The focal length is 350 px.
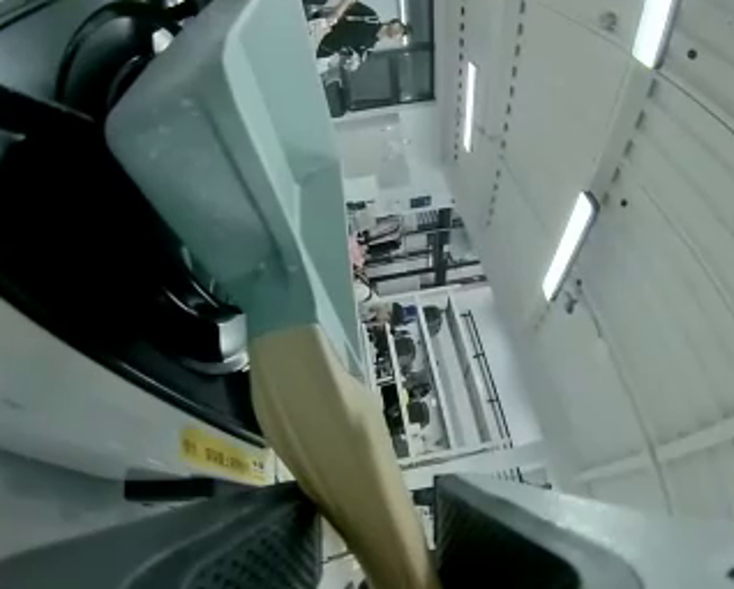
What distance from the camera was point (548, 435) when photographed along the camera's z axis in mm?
3564

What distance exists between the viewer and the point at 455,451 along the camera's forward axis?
334.8 cm

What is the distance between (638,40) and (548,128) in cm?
185.4

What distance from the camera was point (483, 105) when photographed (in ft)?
13.695

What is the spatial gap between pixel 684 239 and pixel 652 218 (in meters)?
0.312

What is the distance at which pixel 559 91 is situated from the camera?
2.717 meters

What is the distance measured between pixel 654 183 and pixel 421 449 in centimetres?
308.6

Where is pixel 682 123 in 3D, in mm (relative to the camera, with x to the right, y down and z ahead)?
(1862, -1053, 1537)

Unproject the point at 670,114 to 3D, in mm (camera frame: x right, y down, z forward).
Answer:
(1843, -1138, 1600)

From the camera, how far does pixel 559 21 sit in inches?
92.91

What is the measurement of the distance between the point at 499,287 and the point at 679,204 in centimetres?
292.7

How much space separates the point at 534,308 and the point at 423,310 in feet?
4.589

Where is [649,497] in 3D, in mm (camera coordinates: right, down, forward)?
(2312, 1642, 2093)

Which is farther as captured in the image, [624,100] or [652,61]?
[624,100]

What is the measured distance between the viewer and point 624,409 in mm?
2546

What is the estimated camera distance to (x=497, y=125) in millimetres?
4092

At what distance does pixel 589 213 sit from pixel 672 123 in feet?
2.662

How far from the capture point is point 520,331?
13.972 ft

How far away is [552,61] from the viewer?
2.662 metres
